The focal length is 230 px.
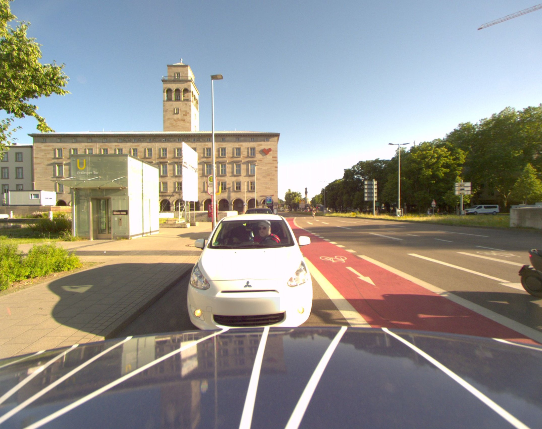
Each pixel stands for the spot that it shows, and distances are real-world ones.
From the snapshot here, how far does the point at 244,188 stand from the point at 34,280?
169ft

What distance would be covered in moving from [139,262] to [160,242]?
454 cm

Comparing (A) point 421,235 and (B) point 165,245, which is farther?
(A) point 421,235

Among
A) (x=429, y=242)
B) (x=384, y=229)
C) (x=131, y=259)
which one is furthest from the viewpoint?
(x=384, y=229)

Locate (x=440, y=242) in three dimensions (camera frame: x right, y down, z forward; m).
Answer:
(7.37, 1.21, 10.10)

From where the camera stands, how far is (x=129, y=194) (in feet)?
37.0

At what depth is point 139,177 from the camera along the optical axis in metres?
12.3

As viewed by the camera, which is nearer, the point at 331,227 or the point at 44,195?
the point at 331,227

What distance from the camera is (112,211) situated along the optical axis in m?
11.2

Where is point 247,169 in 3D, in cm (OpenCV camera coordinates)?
(-588, -1096, 5573)

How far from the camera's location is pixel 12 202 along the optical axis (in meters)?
43.4

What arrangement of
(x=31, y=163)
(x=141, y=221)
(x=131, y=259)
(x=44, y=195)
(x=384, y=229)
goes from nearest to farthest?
1. (x=131, y=259)
2. (x=141, y=221)
3. (x=384, y=229)
4. (x=44, y=195)
5. (x=31, y=163)

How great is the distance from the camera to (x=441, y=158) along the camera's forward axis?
53.0m

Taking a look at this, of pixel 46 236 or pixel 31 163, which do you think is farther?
pixel 31 163

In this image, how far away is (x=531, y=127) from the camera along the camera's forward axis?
53637mm

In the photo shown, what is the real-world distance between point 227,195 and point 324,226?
39188 millimetres

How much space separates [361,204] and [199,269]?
77.0 meters

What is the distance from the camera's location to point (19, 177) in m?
57.0

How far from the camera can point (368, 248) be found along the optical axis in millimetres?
9166

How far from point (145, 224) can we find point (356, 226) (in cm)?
1556

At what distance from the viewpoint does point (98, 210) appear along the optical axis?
11780mm

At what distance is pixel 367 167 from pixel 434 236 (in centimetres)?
6803

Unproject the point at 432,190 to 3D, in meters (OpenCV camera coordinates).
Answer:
(37.05, -5.49, 53.19)
